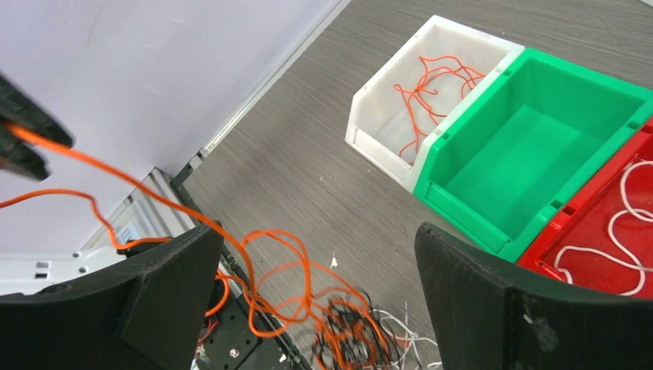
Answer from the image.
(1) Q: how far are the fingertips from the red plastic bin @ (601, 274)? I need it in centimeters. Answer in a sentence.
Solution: Distance from the claw tips to the red plastic bin @ (601, 274) is estimated at 29.5 cm.
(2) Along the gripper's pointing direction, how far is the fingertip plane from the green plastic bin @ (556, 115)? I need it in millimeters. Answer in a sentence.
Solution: Projected onto the approach axis, the distance from the fingertips to the green plastic bin @ (556, 115) comes to 209 mm.
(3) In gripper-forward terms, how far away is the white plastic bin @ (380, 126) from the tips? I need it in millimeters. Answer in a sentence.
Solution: In the gripper's forward direction, the gap from the tips to the white plastic bin @ (380, 126) measures 271 mm.
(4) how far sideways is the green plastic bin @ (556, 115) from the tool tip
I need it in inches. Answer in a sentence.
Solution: The left/right gap between the gripper fingers and the green plastic bin @ (556, 115) measures 10.2 in to the right.
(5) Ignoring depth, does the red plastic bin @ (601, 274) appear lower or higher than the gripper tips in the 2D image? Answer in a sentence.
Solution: In the 2D image, the red plastic bin @ (601, 274) appears lower than the gripper tips.
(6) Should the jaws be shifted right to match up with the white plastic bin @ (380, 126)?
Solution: Yes
